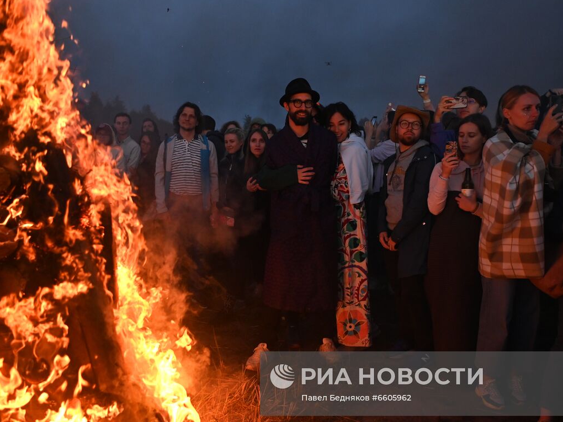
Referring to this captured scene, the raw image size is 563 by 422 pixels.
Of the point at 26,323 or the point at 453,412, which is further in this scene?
the point at 453,412

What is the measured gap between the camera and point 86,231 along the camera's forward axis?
3009 millimetres

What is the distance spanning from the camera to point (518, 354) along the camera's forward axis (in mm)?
3955

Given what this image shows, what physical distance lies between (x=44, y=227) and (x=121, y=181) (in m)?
0.99

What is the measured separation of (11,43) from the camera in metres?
2.87

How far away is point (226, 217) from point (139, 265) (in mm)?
1321

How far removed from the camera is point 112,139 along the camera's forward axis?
6.79 metres

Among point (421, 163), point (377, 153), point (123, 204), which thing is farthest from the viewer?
point (377, 153)

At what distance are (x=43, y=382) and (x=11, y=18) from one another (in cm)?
218

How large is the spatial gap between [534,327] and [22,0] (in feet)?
14.2

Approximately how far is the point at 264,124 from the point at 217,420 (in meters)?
4.62

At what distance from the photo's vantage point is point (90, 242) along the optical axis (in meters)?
3.03

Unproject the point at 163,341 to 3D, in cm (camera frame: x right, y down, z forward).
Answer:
(-95, 105, 386)

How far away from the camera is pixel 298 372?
450cm

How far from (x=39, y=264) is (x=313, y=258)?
2500 mm

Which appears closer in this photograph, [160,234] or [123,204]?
[123,204]

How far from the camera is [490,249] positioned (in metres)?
3.84

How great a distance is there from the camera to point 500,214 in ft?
12.3

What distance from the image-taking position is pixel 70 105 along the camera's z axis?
315cm

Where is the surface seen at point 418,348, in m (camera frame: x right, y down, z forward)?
(1.30, 1.32, 4.72)

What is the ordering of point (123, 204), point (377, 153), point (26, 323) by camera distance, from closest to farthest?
1. point (26, 323)
2. point (123, 204)
3. point (377, 153)

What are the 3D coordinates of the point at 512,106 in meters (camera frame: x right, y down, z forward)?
(1.77, -0.80, 3.84)

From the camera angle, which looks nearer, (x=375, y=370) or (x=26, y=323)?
(x=26, y=323)
